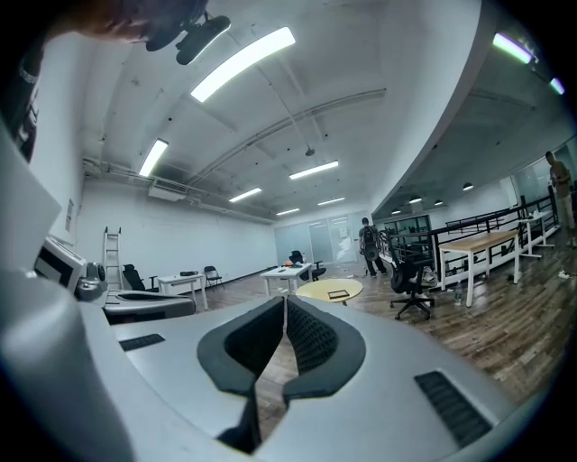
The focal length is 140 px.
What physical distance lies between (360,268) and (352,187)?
373.1cm

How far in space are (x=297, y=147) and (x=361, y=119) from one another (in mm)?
1736

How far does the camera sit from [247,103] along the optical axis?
5.787 ft

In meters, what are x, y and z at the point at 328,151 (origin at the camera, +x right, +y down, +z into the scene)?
(1.237, -2.280, 3.622)

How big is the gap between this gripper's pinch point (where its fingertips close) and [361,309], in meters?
2.443

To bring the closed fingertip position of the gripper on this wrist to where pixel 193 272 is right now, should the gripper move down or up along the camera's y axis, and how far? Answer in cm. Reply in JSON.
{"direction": "down", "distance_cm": 86.4}

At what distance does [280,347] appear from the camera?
1321 millimetres

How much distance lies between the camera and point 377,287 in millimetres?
2524

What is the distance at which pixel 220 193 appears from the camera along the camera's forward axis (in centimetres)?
488.2

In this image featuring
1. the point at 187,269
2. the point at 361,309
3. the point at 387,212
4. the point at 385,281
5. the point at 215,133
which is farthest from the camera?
the point at 387,212

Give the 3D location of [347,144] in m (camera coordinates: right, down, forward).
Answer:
(1.720, -2.365, 3.326)

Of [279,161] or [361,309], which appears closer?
[361,309]

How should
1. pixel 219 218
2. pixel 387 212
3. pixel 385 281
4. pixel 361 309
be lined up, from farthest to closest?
pixel 387 212 → pixel 219 218 → pixel 385 281 → pixel 361 309

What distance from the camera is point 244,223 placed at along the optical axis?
6355mm

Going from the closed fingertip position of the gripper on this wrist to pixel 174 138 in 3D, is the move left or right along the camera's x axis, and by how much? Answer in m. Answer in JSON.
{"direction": "left", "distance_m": 2.255}

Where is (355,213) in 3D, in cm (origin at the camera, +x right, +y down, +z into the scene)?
(315.0, -69.7, 583.4)

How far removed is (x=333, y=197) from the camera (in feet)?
20.449

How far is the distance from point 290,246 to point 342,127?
5251 mm

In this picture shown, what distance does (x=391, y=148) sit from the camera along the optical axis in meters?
2.216

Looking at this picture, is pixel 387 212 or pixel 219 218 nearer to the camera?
pixel 219 218

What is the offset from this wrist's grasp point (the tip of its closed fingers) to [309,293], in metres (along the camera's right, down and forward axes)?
(0.211, 0.521, 1.028)

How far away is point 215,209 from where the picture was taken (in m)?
4.611

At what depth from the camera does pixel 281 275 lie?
6.362ft

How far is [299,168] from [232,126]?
8.840ft

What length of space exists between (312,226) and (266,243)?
8.544 ft

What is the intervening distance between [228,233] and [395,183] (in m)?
5.817

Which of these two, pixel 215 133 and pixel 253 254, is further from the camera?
pixel 253 254
